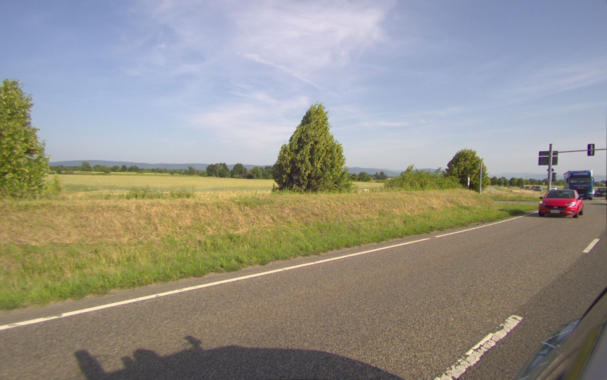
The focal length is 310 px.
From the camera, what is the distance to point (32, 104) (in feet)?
29.8

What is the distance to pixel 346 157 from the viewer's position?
1931cm

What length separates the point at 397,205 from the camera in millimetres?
13599

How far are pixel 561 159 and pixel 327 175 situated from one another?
39.5 m

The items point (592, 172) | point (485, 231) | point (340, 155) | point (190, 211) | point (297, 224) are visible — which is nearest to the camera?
point (190, 211)

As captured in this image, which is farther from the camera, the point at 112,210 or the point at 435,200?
the point at 435,200

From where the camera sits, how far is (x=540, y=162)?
41894mm

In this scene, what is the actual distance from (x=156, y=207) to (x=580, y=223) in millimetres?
16600

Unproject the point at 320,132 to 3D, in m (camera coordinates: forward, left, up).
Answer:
(18.32, -1.22, 3.02)

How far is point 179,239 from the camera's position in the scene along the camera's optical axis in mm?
6928

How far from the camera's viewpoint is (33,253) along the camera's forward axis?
17.3 ft

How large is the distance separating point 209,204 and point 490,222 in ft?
39.9

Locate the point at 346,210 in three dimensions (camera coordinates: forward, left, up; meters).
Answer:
(11.16, -1.66, -0.81)

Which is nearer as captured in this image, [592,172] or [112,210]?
[112,210]

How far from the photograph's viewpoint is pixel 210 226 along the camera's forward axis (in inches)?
301

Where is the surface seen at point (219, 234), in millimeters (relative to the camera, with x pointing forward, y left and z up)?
(7524, 1925, -1102)

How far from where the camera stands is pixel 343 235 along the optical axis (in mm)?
8690

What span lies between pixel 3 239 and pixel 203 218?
142 inches

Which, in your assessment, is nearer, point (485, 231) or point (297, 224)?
point (297, 224)

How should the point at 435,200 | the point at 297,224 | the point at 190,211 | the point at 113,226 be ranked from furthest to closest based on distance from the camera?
1. the point at 435,200
2. the point at 297,224
3. the point at 190,211
4. the point at 113,226

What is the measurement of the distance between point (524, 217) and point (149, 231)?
58.3 feet

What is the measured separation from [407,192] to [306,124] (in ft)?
23.4

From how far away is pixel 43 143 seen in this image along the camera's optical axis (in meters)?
8.92
